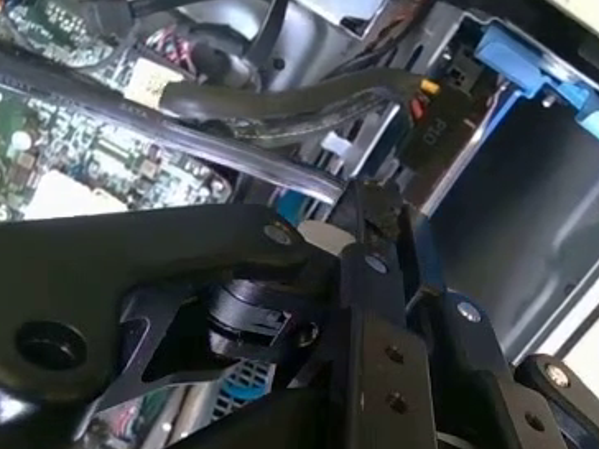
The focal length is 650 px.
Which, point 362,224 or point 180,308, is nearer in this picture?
point 180,308

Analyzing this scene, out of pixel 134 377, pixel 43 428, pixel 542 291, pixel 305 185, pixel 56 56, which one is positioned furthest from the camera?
pixel 56 56

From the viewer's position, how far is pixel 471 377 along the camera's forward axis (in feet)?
0.33

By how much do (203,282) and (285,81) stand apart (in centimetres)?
22.5

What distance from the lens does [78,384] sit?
0.224 ft

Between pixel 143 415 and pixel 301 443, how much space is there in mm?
229

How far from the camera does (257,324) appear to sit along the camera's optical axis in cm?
10.8

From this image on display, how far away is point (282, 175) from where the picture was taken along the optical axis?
0.16 m

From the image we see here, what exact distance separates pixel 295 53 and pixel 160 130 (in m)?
0.16

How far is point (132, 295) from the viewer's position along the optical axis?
0.281 ft

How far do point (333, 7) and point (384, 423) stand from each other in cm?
16.4

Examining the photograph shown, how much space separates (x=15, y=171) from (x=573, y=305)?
26.3 centimetres

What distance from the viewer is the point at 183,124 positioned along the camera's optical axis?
0.519ft

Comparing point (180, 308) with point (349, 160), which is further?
point (349, 160)

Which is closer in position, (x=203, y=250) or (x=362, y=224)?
(x=203, y=250)

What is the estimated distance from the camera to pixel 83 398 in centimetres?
6.8

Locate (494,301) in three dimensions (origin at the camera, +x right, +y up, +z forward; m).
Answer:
(0.067, -0.026, 0.217)

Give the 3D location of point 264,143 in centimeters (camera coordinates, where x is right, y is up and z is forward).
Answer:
(-0.8, 2.0, 16.3)

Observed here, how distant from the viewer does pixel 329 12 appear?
8.33 inches

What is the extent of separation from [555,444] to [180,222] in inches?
2.50

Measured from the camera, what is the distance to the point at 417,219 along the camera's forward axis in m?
0.15

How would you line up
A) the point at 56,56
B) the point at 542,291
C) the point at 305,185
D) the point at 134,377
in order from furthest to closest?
1. the point at 56,56
2. the point at 542,291
3. the point at 305,185
4. the point at 134,377

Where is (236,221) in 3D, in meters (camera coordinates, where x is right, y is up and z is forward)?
(-0.010, 0.000, 0.110)
